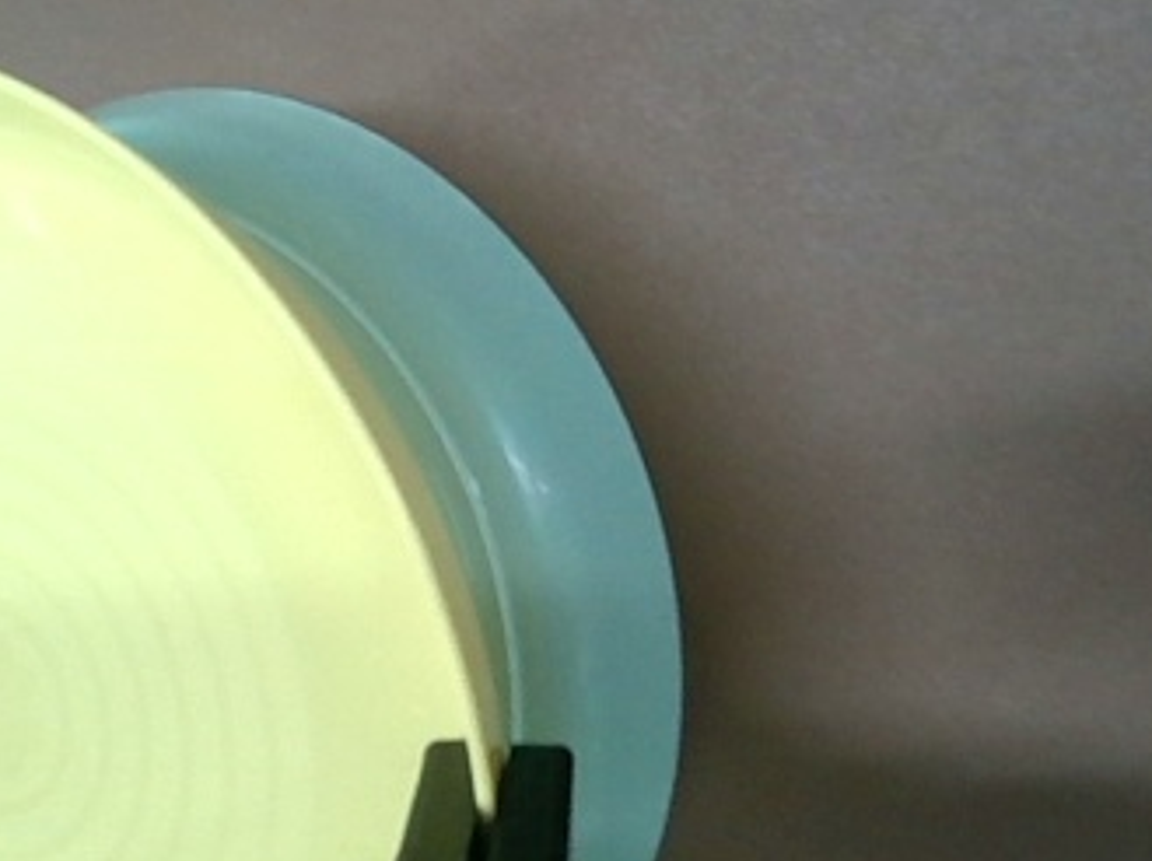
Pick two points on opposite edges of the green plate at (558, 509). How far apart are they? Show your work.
Physical size ≈ 12.8 cm
Edge pixels: (253, 92), (677, 747)
Apparent size = √((677 - 253)² + (747 - 92)²) = 780 px
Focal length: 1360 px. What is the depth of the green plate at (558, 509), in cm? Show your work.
Distance = focal length · physical size / apparent size = 1360 · 12.8 / 780 = 22.3 cm
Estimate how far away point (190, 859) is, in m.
0.196
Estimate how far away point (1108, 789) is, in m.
0.181
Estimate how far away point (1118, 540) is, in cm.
17.8
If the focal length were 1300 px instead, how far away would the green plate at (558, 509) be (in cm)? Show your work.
Distance = focal length · physical size / apparent size = 1300 · 12.8 / 780 = 21.3 cm
